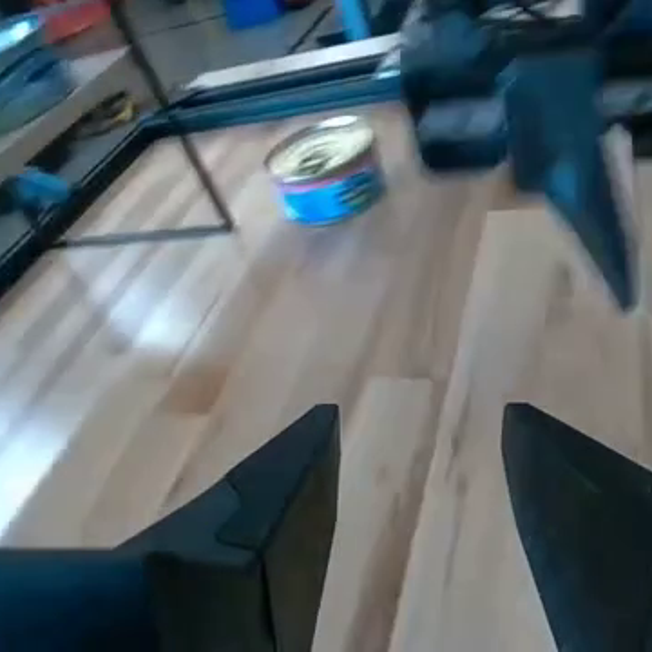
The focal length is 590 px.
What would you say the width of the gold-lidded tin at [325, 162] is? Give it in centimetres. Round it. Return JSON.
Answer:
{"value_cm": 7}
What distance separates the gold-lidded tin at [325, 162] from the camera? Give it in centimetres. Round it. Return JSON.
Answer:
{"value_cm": 42}
